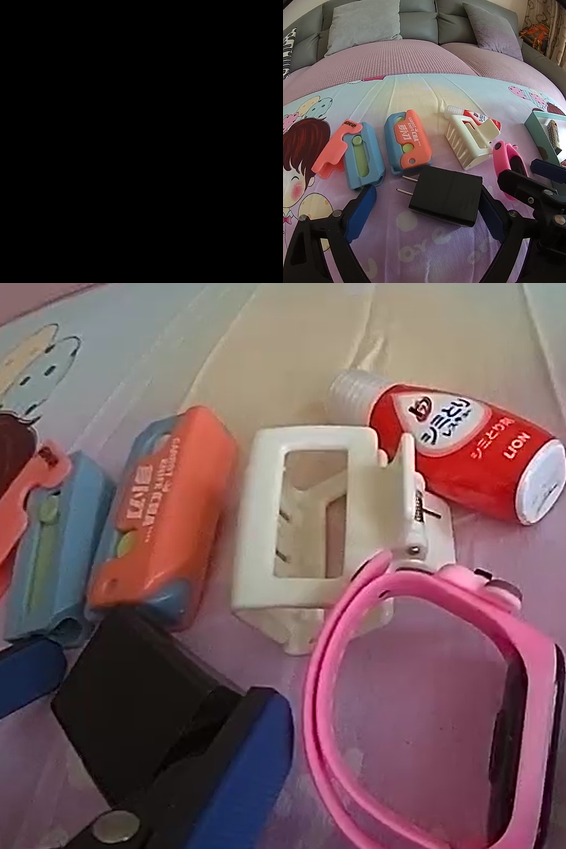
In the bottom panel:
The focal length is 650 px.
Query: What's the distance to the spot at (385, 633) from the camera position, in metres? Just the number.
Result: 0.154
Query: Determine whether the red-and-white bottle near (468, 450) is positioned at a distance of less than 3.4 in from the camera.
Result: no
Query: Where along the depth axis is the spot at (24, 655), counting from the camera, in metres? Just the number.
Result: 0.191
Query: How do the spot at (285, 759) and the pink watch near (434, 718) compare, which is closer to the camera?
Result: spot at (285, 759)
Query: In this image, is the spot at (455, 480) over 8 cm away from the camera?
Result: yes
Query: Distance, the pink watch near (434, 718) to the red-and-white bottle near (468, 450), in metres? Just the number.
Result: 0.063
